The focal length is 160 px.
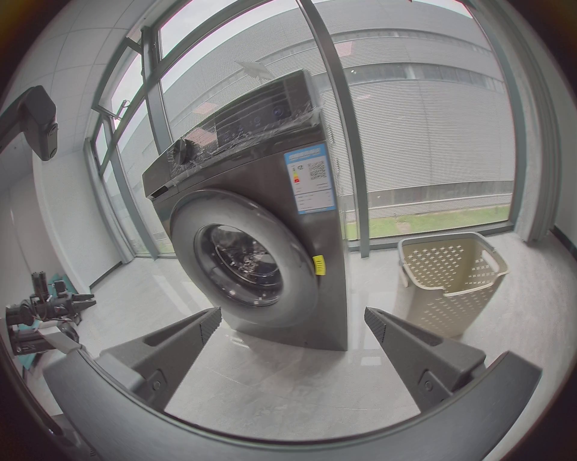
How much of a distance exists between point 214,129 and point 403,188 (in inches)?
41.02

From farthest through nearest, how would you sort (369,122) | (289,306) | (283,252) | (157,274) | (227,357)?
(157,274) > (369,122) > (227,357) > (289,306) > (283,252)

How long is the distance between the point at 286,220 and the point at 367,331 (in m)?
0.63

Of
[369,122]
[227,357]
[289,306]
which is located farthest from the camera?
[369,122]

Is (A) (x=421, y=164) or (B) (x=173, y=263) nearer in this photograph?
(A) (x=421, y=164)

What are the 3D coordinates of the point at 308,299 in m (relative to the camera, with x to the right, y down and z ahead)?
(0.051, 0.184, 0.389)

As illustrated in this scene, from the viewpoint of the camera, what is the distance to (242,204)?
31.3 centimetres

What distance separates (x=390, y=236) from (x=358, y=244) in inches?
10.09

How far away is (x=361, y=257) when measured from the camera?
1.00 metres

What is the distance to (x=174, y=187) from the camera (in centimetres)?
34.9

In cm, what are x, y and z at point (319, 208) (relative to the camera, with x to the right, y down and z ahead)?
(5.3, -3.8, 26.7)

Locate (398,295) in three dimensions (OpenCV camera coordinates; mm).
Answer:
(401, 242, 475)

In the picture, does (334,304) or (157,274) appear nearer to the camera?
(334,304)

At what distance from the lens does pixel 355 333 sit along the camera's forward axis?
568mm

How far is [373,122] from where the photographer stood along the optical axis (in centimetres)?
70.6

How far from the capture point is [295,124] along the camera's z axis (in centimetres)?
20.5

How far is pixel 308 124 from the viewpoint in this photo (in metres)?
0.20

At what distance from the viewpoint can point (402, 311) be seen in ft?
1.42

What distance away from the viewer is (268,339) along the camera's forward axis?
0.63 m

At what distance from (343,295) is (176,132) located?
1711 mm

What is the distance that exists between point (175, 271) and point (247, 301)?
5.155ft

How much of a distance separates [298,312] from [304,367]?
311 mm

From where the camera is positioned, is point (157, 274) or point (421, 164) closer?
point (421, 164)
